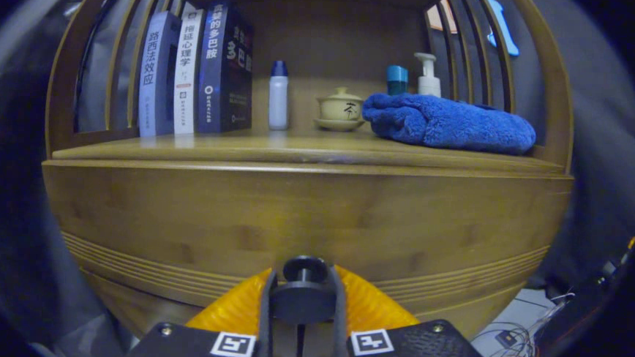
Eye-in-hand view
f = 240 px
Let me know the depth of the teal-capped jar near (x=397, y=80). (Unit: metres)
0.373 metres
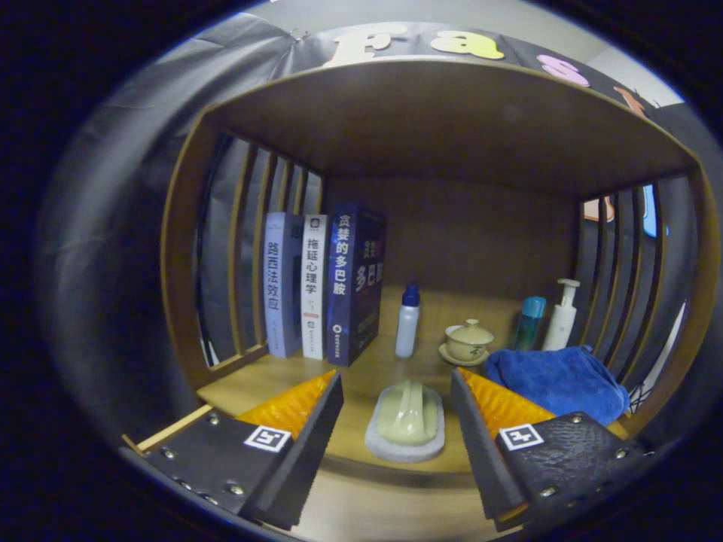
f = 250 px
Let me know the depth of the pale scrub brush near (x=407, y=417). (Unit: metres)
0.179 metres
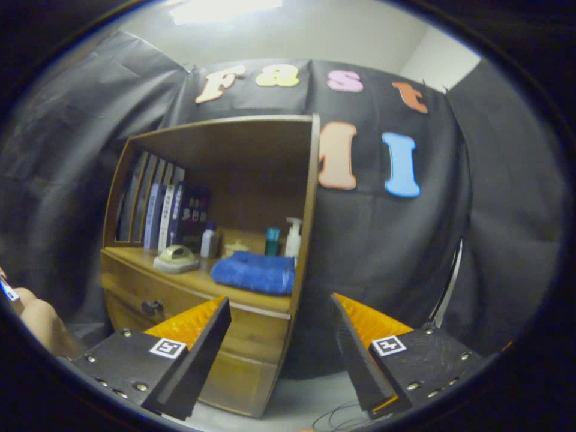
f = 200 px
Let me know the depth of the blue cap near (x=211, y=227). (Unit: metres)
0.615 metres
